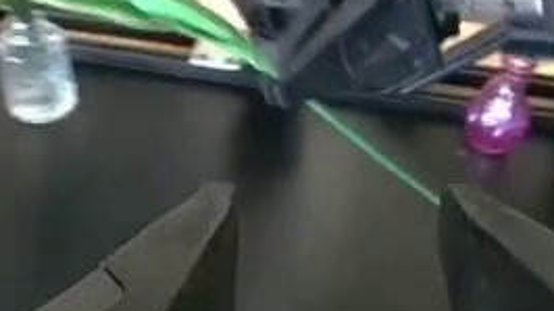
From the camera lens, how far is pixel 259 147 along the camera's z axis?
2.227 ft

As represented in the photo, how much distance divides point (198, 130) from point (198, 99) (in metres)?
0.05

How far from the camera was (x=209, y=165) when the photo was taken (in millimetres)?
656

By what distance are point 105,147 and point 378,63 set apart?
0.41 m

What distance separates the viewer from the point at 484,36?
0.998 ft

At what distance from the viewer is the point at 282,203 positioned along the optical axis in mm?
632

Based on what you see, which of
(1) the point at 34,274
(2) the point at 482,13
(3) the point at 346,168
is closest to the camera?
(2) the point at 482,13

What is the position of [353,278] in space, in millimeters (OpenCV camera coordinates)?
(65, 103, 582)

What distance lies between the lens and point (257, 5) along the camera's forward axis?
1.275 ft

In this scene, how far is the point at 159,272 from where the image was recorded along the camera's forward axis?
0.243 ft

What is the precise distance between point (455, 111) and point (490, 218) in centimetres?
65.7

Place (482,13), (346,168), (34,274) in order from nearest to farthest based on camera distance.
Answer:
(482,13) → (34,274) → (346,168)

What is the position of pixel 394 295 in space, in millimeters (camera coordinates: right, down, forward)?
(99, 116, 574)

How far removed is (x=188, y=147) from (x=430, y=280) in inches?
10.30

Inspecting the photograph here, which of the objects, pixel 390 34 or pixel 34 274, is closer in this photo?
pixel 390 34

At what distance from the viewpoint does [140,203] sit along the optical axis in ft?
2.04

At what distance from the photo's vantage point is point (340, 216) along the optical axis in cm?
62.7

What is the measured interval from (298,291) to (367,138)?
7.69 inches

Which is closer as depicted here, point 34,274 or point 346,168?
point 34,274

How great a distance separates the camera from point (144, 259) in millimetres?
77

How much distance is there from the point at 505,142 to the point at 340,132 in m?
0.17

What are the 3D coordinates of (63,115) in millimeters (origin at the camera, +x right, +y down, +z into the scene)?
(-217, -41, 690)

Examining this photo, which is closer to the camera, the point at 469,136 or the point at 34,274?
the point at 34,274
